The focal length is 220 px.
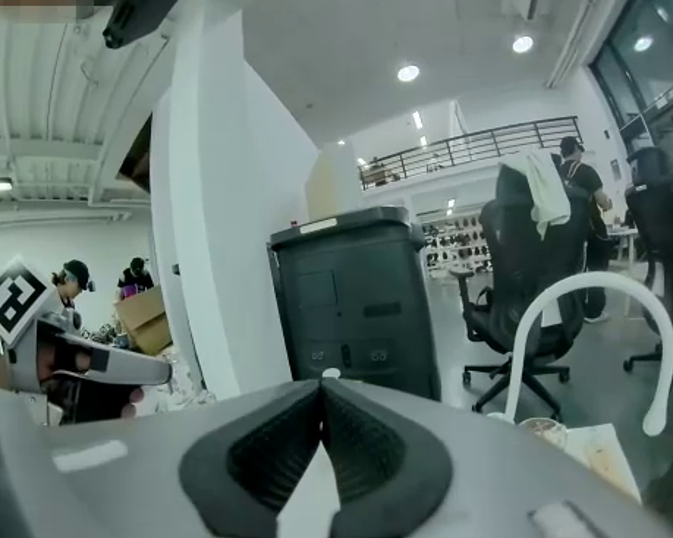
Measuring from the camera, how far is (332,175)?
1.685m

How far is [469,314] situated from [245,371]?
1.071 metres

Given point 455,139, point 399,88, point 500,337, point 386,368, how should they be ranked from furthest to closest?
point 455,139 > point 399,88 > point 500,337 > point 386,368

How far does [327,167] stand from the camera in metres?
1.737

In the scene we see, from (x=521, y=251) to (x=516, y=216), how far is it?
5.38 inches

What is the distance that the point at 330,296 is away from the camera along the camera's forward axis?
0.749 metres

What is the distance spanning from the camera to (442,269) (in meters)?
5.528

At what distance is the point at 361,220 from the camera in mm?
646

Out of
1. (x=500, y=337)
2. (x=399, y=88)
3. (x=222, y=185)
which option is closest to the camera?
(x=222, y=185)

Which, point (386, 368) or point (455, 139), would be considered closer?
point (386, 368)

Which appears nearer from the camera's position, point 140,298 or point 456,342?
point 140,298

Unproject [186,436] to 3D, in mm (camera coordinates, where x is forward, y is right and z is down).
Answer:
(47, -43, 49)

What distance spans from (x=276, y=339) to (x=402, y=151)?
5.859 meters

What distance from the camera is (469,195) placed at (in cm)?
514.3

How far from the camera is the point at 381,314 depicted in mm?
697

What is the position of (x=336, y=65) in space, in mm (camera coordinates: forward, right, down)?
(3488, 64, -4039)

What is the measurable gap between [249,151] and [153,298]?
137.4 cm

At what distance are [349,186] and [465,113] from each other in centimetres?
519.0

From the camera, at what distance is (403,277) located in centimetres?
68.2

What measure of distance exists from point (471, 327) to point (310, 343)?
838 mm

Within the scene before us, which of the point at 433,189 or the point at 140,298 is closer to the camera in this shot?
the point at 140,298

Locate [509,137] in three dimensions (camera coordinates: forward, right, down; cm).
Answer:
(420.2, 423.9, -317.9)

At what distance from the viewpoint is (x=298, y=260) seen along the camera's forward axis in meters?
0.790
